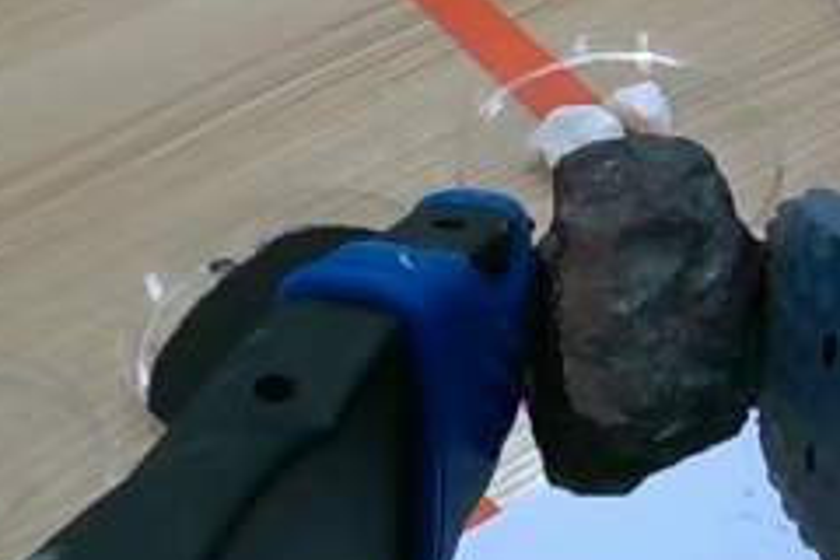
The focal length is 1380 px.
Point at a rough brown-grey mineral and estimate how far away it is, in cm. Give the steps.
Location: (656, 278)
Edge pixels: (543, 308), (756, 324)
Size in the image = √((756 − 543)² + (324 − 308)²) = 214 px
Actual size ≈ 2.1 cm
Depth = focal length × actual size / size in the image = 1380 × 2.1 / 214 = 13.5 cm
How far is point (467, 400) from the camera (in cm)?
12.3
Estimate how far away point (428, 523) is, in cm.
12.1
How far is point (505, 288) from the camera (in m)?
0.130
